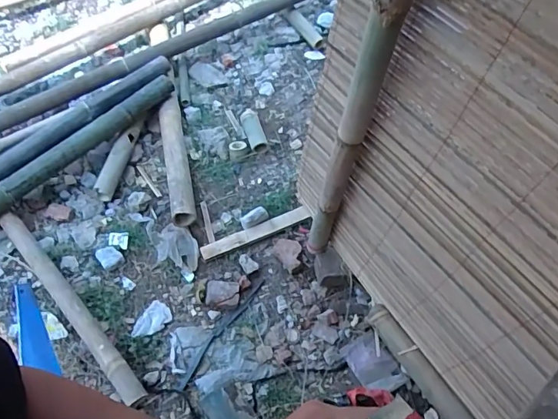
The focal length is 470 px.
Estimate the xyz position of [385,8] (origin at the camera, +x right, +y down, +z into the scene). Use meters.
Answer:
(0.187, -0.353, 0.860)

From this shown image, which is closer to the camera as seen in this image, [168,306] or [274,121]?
[168,306]

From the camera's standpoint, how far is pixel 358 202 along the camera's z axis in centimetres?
138.0

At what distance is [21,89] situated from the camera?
6.289ft

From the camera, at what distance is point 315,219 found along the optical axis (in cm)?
158.1

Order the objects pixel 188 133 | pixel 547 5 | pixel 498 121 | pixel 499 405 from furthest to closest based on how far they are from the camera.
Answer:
pixel 188 133 > pixel 499 405 > pixel 498 121 > pixel 547 5

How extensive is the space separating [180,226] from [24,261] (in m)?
0.54

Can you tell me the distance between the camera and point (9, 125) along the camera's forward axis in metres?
1.82

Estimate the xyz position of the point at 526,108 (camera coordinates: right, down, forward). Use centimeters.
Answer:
(42.3, -17.1, 84.3)

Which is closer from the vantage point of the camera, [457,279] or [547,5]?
[547,5]

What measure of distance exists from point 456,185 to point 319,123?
44.8 cm

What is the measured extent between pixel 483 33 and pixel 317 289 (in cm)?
98.5

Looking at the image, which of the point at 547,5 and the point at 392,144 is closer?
the point at 547,5

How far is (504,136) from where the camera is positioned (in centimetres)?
90.2

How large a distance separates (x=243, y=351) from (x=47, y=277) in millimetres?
685

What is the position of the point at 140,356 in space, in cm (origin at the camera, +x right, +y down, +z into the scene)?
(-43.4, 45.9, 143.6)

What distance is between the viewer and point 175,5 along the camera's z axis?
233.4 cm

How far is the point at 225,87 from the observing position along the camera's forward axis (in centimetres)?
213.0

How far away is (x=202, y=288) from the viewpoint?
158.3cm

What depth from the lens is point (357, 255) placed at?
150.4 cm

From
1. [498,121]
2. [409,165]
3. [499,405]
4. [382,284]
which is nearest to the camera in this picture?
[498,121]

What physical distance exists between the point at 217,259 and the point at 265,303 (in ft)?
0.75

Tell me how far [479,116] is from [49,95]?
165.7cm
